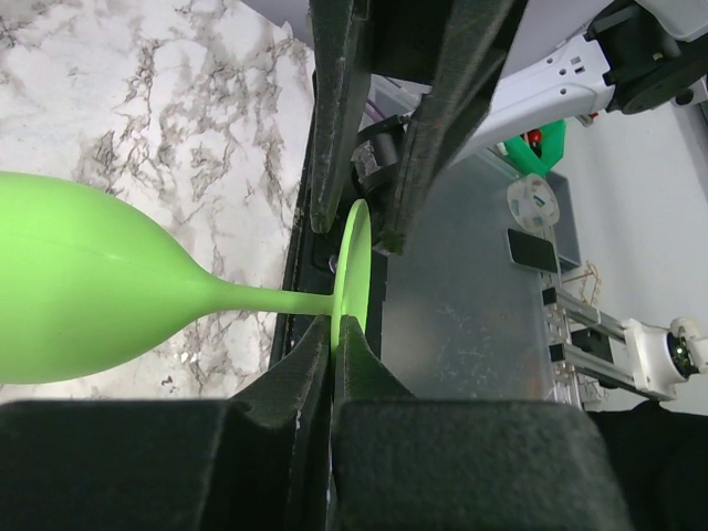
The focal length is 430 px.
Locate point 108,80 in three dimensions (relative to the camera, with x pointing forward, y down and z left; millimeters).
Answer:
(439, -195, 254)

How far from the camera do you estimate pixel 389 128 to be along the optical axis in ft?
1.472

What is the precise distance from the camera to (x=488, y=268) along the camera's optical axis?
0.743 m

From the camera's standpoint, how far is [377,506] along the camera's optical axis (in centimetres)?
2.9

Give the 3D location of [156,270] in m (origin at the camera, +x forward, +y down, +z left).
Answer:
(0.145, 0.000, 0.068)

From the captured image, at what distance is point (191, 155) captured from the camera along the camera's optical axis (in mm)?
468

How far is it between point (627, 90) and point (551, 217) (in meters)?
0.515

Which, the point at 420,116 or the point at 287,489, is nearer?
the point at 287,489

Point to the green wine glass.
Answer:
[100, 293]

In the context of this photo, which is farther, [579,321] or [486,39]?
[579,321]

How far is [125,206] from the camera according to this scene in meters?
0.157

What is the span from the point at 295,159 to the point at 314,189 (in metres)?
0.445

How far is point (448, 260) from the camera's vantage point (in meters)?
0.682

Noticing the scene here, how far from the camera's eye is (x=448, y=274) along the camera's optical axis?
66.9 centimetres

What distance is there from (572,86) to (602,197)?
2.356 m

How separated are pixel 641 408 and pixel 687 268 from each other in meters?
1.422

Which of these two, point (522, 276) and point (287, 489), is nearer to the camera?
point (287, 489)

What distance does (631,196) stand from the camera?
228.8cm
